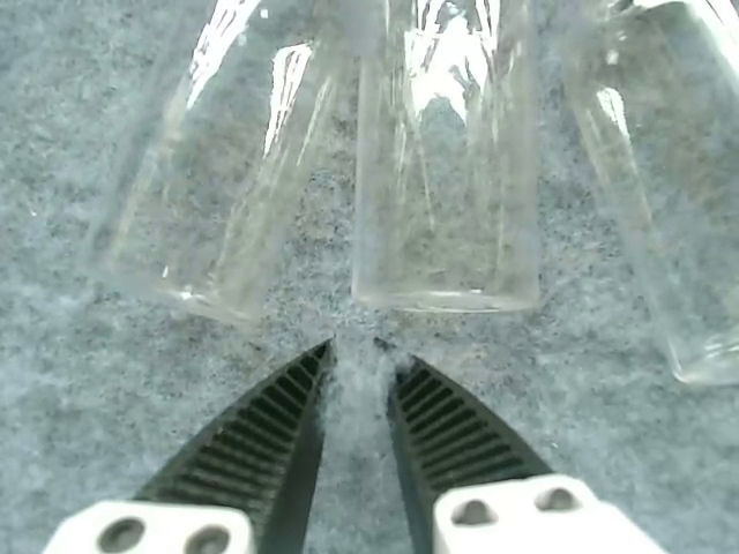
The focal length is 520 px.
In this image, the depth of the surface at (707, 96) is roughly 14.0 centimetres.
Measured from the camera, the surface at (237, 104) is 14.8 centimetres away.
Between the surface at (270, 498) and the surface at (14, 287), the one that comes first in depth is the surface at (270, 498).
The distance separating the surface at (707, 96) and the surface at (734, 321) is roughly 6.0 centimetres.
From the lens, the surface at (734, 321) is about 13.4 centimetres away.
